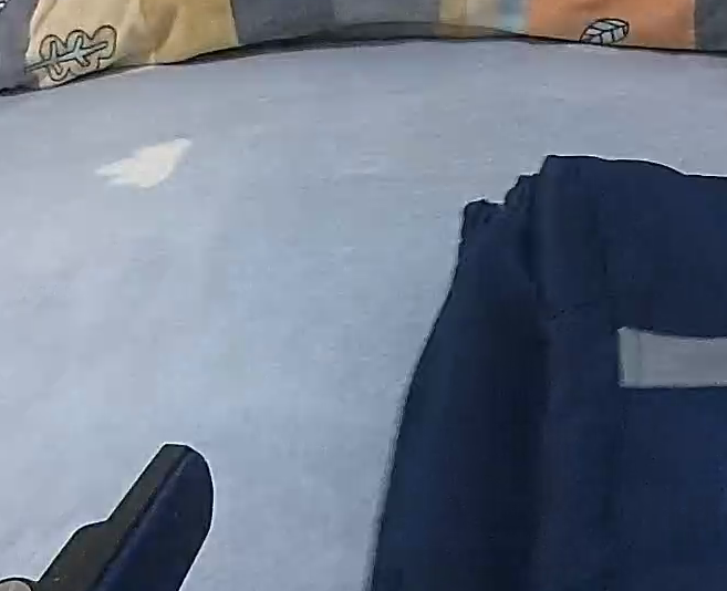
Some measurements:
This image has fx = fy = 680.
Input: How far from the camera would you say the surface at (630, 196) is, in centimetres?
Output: 26.3 cm
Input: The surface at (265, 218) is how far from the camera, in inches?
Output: 16.5 in
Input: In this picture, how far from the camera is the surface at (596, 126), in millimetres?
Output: 482 mm
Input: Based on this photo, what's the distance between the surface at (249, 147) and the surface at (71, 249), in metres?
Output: 0.164 m
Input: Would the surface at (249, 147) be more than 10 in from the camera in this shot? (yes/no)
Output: yes
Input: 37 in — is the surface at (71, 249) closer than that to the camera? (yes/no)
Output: yes
